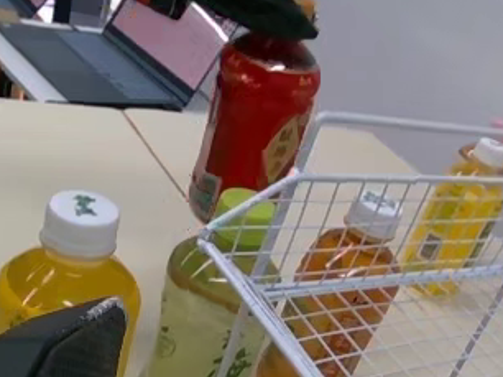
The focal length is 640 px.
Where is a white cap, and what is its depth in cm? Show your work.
Position in the image: (81, 229)
Opposite edges: (45, 220), (117, 229)
Size in the image = √((117 - 45)² + (229 - 220)²) = 73 px
Physical size ≈ 2.8 cm
Depth = focal length · physical size / size in the image = 640 · 2.8 / 73 = 24.5 cm
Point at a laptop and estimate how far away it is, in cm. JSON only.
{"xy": [120, 56], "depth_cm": 120.6}
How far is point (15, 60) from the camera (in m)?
1.037
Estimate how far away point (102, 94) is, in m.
1.037
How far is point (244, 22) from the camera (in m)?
0.327
